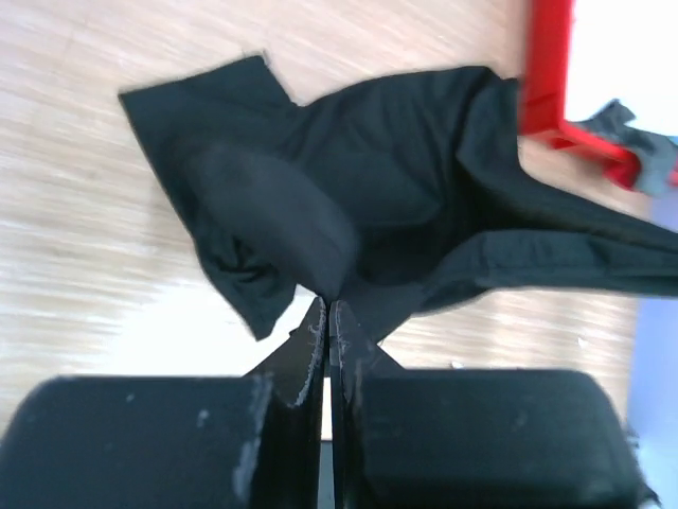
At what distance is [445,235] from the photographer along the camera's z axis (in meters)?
0.522

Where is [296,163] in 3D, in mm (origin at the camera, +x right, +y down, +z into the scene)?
(-46, -96, 432)

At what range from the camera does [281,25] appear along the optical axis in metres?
0.430

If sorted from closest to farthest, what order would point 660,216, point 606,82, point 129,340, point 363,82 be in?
point 129,340 → point 363,82 → point 606,82 → point 660,216

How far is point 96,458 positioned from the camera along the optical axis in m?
0.030

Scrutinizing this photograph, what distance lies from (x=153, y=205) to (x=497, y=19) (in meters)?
0.528

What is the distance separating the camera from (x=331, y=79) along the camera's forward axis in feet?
1.501

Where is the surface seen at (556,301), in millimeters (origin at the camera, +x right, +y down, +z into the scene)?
(339, 70, 646)

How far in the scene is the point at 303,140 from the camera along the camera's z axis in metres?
0.439

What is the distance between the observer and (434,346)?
53.1 cm

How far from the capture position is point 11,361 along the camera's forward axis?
0.326 meters

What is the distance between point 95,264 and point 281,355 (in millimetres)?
326

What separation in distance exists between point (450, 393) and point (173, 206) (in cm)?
38.7

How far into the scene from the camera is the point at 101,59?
35.4cm

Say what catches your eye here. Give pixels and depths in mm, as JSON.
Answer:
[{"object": "red tray", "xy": [551, 74], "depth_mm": 556}, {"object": "cloth", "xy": [392, 203], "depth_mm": 491}]

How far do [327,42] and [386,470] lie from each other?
0.494 metres

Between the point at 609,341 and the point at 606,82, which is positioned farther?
the point at 609,341

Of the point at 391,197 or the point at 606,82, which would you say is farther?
the point at 606,82
